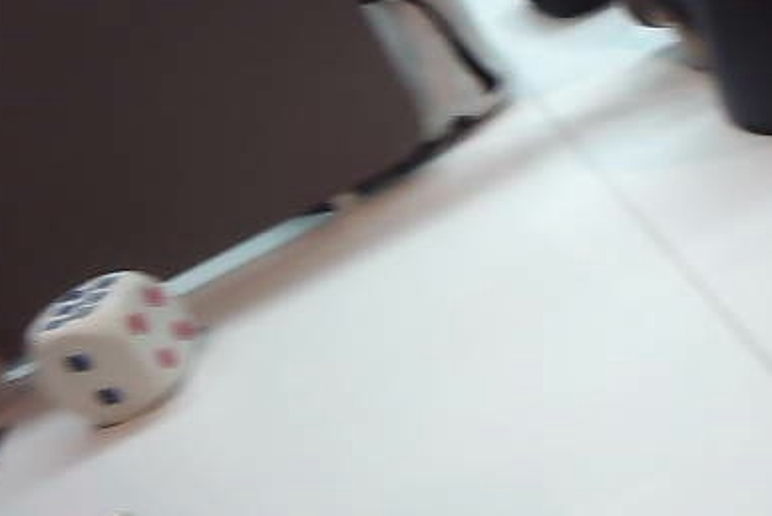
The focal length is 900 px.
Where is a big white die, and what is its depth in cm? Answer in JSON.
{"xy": [110, 343], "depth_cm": 62.7}
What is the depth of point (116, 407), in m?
0.651
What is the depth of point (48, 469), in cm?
64.6
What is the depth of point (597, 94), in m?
0.803
